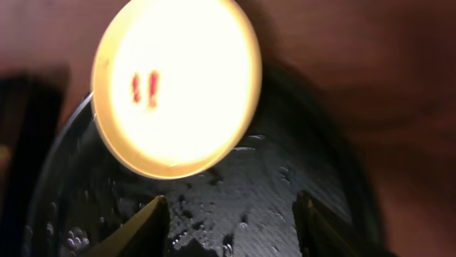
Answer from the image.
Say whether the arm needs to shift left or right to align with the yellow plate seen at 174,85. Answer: left
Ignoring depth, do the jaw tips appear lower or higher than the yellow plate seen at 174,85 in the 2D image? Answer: lower
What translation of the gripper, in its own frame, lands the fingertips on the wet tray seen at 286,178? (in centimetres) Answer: right by 5.0 cm, down by 4.7 cm, forward by 8.7 cm
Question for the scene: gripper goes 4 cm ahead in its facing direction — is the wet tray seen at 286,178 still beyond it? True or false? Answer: true
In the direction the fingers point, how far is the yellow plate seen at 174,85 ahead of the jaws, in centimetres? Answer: 15.4 cm
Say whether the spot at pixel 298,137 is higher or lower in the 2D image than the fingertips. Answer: higher
